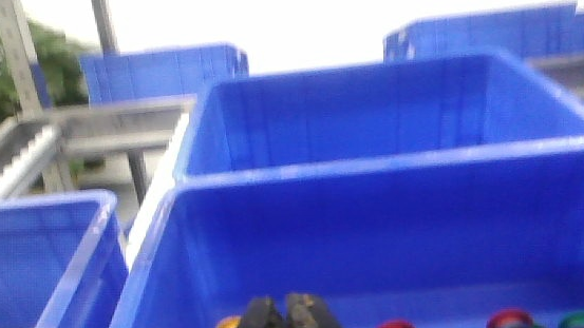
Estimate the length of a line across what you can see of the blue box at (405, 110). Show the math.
Physical size: about 42.9 cm
Opposite edges: (188, 128), (574, 97)
Apparent size = sqrt((574 - 188)^2 + (128 - 97)^2) = 387 px
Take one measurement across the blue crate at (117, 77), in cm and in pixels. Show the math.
Physical size: about 47.0 cm
Opposite edges: (85, 80), (247, 67)
Apparent size = sqrt((247 - 85)^2 + (80 - 67)^2) = 163 px
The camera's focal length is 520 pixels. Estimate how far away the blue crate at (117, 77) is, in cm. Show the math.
Depth = focal length * physical size / apparent size = 520 * 47.0 / 163 = 149.9 cm
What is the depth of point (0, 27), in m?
1.24
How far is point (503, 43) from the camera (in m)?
1.44
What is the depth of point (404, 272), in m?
0.54
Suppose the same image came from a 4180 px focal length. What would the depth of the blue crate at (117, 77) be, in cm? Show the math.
Depth = focal length * physical size / apparent size = 4180 * 47.0 / 163 = 1205.3 cm
